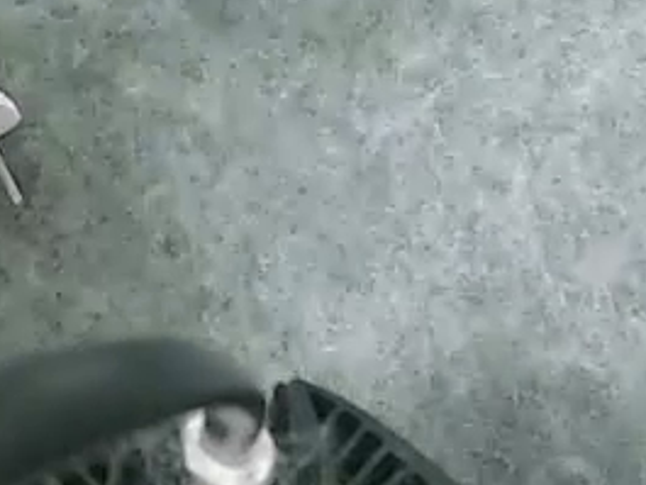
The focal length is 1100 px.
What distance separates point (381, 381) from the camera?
0.188 m

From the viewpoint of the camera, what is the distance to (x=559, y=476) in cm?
18.3

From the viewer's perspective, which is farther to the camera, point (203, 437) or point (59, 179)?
point (59, 179)

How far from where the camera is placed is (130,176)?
199 millimetres

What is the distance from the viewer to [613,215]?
196 millimetres

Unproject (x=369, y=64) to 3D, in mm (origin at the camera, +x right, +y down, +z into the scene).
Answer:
(9, -33, 205)

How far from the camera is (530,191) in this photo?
19.8 cm

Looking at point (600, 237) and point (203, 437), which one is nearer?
point (203, 437)

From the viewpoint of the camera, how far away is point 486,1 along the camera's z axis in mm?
209

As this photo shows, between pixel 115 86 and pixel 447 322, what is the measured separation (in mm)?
75

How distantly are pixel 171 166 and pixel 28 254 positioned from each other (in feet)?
0.099

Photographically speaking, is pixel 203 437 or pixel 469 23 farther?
pixel 469 23

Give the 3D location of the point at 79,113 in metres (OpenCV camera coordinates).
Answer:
(-0.045, -0.024, 0.203)

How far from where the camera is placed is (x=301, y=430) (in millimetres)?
119

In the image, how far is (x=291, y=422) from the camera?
0.395 ft

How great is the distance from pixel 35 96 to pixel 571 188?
0.099 m

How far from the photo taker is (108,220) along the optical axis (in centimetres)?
19.7

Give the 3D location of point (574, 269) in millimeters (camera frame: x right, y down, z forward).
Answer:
(43, 5, 193)
